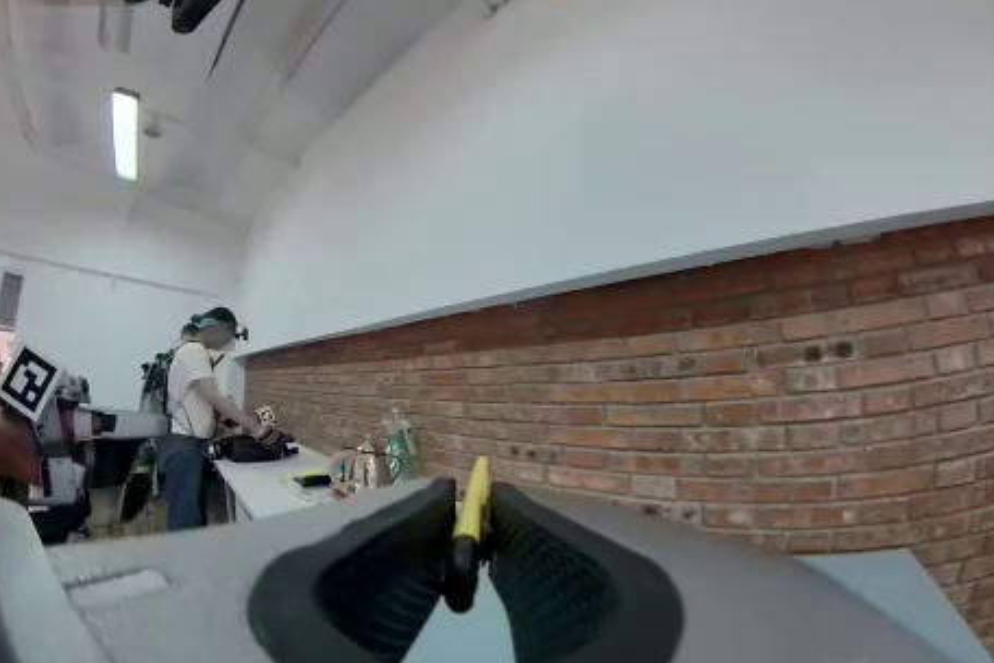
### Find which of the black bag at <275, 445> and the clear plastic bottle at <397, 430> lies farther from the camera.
black bag

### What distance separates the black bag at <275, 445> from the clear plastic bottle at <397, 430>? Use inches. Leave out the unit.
33.3

